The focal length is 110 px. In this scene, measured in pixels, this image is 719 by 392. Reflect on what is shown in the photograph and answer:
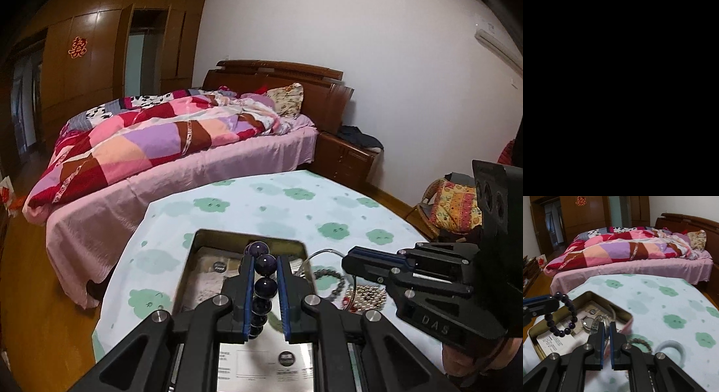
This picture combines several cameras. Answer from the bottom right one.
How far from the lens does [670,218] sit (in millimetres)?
1883

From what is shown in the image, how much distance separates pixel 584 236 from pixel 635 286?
161.8cm

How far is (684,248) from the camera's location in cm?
104.7

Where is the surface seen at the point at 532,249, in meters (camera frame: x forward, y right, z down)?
(2.024, -2.269, -1.222)

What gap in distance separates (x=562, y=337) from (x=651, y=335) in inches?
7.40

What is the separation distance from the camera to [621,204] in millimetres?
2843

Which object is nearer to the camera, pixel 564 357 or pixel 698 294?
pixel 564 357

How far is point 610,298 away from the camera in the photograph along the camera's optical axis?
328 mm

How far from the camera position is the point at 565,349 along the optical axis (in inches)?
7.60

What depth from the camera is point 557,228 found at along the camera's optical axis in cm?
337.5

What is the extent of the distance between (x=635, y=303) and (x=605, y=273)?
23.35 inches

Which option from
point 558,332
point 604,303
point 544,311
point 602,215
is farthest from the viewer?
point 602,215

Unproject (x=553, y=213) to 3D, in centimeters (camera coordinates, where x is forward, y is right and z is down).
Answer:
(289.5, -254.0, -334.7)

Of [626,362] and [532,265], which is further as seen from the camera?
[532,265]

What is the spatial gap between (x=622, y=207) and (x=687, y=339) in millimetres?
4060

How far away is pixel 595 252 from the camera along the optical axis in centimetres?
84.7

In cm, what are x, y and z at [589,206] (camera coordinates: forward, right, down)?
(224.5, -77.9, -248.5)

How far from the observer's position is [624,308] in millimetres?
300

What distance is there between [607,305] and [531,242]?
3166mm

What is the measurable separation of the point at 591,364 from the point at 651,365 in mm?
43

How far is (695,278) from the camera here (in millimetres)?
1093

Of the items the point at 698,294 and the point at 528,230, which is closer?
the point at 698,294

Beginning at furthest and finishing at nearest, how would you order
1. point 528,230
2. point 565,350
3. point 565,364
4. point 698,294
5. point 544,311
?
point 528,230, point 698,294, point 565,350, point 544,311, point 565,364
